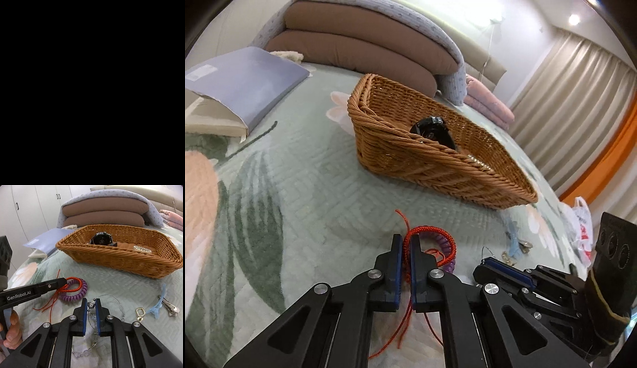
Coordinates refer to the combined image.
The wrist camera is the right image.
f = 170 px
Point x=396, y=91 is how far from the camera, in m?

0.24 m

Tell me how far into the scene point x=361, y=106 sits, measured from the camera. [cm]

12 cm

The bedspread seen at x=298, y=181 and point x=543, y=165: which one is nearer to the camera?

the bedspread seen at x=298, y=181

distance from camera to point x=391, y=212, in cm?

15 cm

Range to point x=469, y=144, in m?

0.32 m

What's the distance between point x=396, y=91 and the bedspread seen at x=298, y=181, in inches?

8 in

